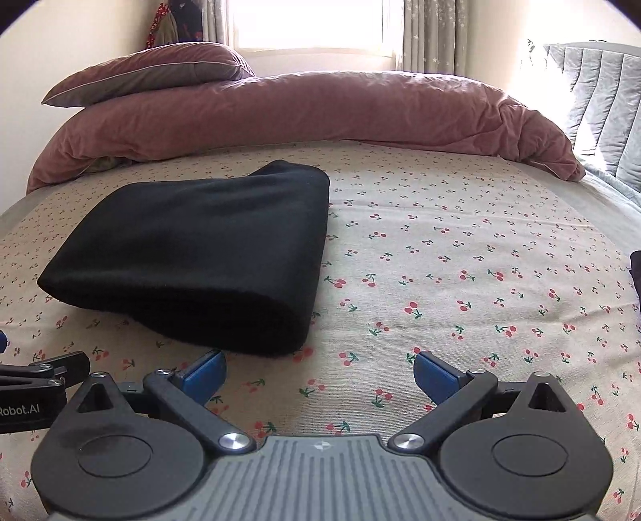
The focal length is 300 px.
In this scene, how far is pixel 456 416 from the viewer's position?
6.4 cm

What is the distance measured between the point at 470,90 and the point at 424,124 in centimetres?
23.4

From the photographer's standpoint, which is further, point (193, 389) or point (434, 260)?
point (434, 260)

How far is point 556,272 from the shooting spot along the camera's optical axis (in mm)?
254

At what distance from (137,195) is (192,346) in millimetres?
185

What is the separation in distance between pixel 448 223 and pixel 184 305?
0.293m

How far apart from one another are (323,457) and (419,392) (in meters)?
0.125

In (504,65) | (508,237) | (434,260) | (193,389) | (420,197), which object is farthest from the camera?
(504,65)

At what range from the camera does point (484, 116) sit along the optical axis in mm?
625

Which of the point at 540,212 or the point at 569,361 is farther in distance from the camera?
the point at 540,212

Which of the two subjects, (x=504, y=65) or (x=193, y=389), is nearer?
(x=193, y=389)

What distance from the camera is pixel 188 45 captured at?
1.674ft

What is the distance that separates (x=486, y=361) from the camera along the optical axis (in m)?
0.173

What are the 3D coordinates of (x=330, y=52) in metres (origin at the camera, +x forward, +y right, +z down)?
(1.871, 0.045, -1.839)

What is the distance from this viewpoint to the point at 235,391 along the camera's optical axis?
6.35 inches

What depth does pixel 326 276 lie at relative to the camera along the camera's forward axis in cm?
24.6

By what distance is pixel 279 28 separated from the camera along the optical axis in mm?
1761

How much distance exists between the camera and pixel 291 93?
0.552m

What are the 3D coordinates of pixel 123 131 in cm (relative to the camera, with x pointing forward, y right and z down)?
(52.3, -48.2, -35.9)

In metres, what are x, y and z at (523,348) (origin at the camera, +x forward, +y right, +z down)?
(0.179, 0.145, 0.048)

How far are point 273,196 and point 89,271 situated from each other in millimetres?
173

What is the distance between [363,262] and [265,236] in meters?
0.096

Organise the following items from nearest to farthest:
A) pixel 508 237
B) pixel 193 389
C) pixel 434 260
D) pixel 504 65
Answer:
1. pixel 193 389
2. pixel 434 260
3. pixel 508 237
4. pixel 504 65
